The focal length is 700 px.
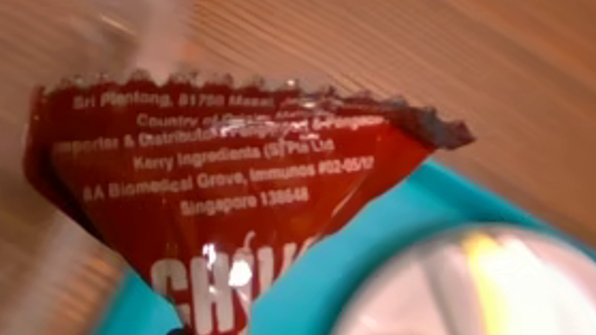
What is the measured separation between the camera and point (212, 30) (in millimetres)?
353

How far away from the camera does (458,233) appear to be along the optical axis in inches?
14.86

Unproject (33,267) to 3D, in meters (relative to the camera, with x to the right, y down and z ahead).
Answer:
(-0.133, 0.051, 0.339)

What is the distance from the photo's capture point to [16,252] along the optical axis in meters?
0.34

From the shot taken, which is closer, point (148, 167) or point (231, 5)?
point (148, 167)

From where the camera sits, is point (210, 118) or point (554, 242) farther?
point (554, 242)

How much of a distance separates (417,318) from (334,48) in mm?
148

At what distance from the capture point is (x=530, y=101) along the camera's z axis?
1.304 feet

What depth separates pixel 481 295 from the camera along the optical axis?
37.6 cm

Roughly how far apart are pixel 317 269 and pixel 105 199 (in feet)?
0.97

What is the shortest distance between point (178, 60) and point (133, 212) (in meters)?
0.28

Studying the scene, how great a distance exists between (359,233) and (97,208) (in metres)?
0.30

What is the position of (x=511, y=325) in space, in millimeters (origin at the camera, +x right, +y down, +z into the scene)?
(108, 81, 380)

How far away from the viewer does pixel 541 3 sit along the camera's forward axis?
39.6 centimetres

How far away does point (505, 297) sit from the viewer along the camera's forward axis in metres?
0.38

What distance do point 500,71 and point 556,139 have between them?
0.05 m

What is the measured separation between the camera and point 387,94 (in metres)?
0.38

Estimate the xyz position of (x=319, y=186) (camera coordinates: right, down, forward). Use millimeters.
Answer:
(2, 2, 90)

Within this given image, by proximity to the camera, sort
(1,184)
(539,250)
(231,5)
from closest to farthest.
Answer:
(1,184) < (231,5) < (539,250)

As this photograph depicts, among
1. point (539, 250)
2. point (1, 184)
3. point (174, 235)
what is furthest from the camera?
point (539, 250)

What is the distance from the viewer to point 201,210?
3.23 inches

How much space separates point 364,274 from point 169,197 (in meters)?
0.30
